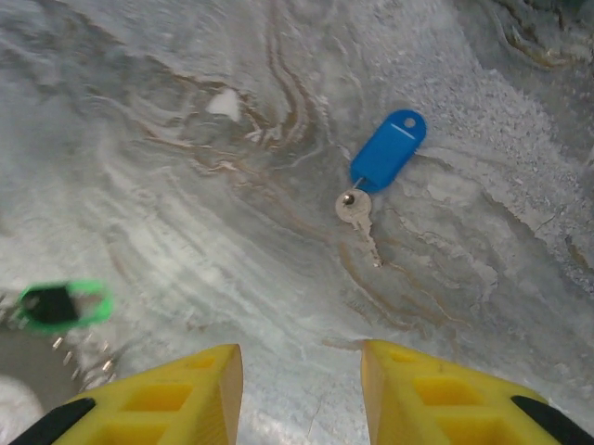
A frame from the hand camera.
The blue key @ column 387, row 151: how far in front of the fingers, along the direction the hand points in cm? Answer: Approximately 11.1 cm
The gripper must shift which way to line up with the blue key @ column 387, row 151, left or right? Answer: Right
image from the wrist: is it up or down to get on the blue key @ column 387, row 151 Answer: Up
